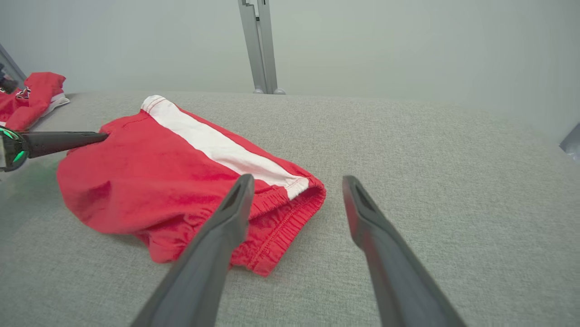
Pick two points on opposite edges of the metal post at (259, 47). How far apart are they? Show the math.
Actual size ~ 7.8 cm
Edge pixels: (247, 49), (273, 45)
Apparent size = sqrt((273 - 247)**2 + (49 - 45)**2) = 26 px
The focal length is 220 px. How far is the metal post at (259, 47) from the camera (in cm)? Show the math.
Distance = focal length * actual size / apparent size = 220 * 7.8 / 26 = 66.0 cm
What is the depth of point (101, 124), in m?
0.360
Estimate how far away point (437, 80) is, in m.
0.627
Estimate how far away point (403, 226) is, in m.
0.203
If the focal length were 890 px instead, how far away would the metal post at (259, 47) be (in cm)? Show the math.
Distance = focal length * actual size / apparent size = 890 * 7.8 / 26 = 267.0 cm
